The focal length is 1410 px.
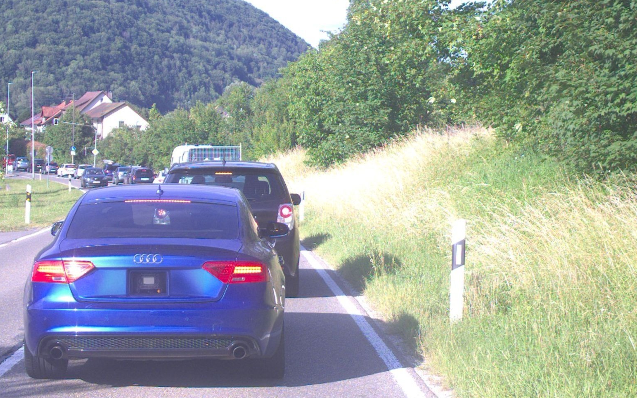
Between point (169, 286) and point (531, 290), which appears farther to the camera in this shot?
point (531, 290)

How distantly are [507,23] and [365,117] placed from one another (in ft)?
113

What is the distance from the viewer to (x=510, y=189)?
28320 mm

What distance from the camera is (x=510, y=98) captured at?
29.1 metres

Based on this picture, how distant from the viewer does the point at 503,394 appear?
856 centimetres

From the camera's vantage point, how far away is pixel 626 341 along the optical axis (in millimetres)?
9700

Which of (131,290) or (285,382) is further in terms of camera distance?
(285,382)

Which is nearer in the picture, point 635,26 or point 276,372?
point 276,372

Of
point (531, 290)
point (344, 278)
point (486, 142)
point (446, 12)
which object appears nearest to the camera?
point (531, 290)

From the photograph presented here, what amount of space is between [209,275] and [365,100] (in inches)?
2039

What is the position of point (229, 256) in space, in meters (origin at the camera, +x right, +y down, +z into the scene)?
(-0.58, 0.37, 9.21)

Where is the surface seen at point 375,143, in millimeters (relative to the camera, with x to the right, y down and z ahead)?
(2422, -2384, 60553)

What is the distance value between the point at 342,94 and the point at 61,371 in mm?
57793

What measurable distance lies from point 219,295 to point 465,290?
700cm

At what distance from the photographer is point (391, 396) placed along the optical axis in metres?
9.58

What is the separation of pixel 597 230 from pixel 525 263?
195cm

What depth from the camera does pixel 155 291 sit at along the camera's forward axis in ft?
30.5

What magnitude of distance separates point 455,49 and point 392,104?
1208 inches

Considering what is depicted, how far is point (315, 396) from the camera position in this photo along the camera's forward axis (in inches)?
373

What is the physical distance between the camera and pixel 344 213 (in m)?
36.3

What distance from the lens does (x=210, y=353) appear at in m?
9.07

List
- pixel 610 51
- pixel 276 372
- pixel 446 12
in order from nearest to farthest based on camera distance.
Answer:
pixel 276 372, pixel 610 51, pixel 446 12

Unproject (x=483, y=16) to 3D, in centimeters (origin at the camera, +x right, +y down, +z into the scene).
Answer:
(359, -394, 3078)
